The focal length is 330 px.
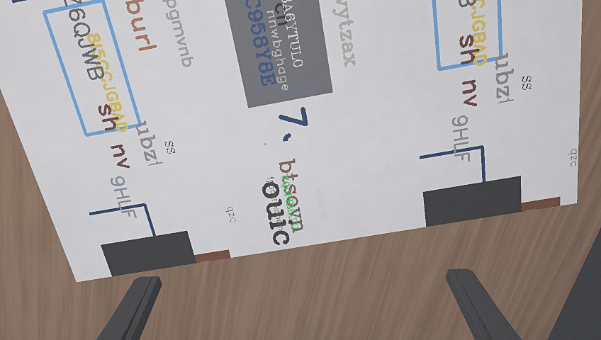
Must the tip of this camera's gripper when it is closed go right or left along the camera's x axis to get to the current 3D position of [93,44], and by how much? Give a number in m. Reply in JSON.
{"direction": "left", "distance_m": 0.107}

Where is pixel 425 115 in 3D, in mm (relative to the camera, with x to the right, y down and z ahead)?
(66, -29, 173)

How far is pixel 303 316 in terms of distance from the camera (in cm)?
20.5

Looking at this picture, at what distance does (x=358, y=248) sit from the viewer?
0.193 metres

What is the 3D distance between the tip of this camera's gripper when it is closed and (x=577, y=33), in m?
0.177

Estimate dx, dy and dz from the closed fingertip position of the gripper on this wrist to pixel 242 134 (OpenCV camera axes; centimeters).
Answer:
(-3.2, -5.9, 5.4)

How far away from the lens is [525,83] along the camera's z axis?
16.8 cm

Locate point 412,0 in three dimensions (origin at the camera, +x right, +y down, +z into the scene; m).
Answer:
(0.054, -0.082, 0.159)

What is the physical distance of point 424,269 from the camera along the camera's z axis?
19.5 centimetres

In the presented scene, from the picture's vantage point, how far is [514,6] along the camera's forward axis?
15.9 cm

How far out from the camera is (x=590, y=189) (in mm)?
181

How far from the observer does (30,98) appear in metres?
0.174

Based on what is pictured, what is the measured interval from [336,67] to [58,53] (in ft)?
0.468

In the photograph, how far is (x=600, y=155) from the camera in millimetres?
177

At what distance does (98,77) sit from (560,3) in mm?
234

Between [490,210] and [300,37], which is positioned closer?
[300,37]

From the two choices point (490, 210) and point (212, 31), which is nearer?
point (212, 31)

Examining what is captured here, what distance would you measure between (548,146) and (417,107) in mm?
75

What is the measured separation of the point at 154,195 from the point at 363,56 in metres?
0.137

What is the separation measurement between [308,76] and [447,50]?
2.79 inches

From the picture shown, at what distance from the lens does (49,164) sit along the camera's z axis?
18.3 centimetres

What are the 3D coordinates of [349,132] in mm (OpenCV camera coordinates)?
(26, -20, 176)

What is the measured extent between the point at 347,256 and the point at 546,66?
0.144 m
